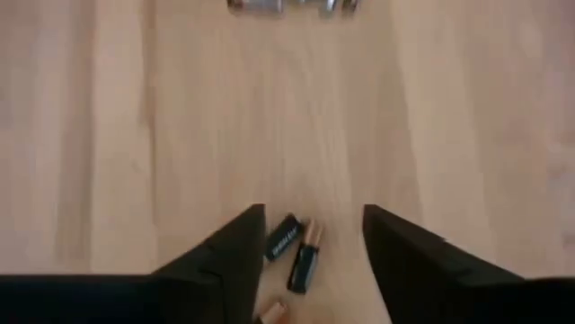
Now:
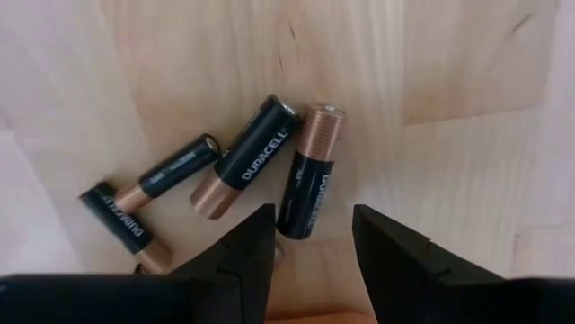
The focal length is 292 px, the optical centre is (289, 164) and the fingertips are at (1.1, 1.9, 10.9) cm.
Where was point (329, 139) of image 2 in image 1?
[317, 235]
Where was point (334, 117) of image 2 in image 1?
[321, 223]
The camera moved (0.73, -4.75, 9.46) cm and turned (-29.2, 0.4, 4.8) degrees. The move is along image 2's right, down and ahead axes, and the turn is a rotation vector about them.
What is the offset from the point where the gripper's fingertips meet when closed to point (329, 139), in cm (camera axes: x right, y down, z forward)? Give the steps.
In image 1: (317, 235)
Lens distortion: small
With the camera's turn undone = (317, 235) rotated by (29.2, -0.4, -4.8) degrees = (315, 80)
Disparity in y = 80 - 139 = -59 px
Pixels from centre = 80 - 164 = -84 px
Depth = (focal length * move down - pixels from centre * move ahead) / disparity = (292 * (-4.75) - (-84) * 9.46) / (-59) = (-1387 - (-794.64)) / (-59) = -592.36 / (-59) = 10.0 cm
Right of the camera = (x - centre x) * depth / focal length = (329 - 289) * 10.0 / 292 = 1.4 cm
Down from the camera = (y - centre y) * depth / focal length = (139 - 164) * 10.0 / 292 = -0.9 cm
Offset = (right, down, depth) - fingertips = (1.4, -0.9, 10.0) - (1.1, 1.9, 10.9) = (0.3, -2.8, -0.9) cm
Between the fingers? no
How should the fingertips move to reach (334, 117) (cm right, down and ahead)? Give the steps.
In image 1: (321, 223)
Lens distortion: small
With the camera's turn undone = (321, 223) rotated by (29.2, -0.4, -4.8) degrees = (318, 68)
Disparity in y = 68 - 117 = -49 px
Pixels from centre = 68 - 164 = -96 px
Depth = (focal length * move down - pixels from centre * move ahead) / disparity = (292 * (-4.75) - (-96) * 9.46) / (-49) = (-1387 - (-908.16)) / (-49) = -478.84 / (-49) = 9.8 cm
Right of the camera = (x - centre x) * depth / focal length = (334 - 289) * 9.8 / 292 = 1.5 cm
Down from the camera = (y - centre y) * depth / focal length = (117 - 164) * 9.8 / 292 = -1.6 cm
Offset = (right, down, depth) - fingertips = (1.5, -1.6, 9.8) - (1.1, 1.9, 10.9) = (0.4, -3.5, -1.1) cm
Between the fingers? no
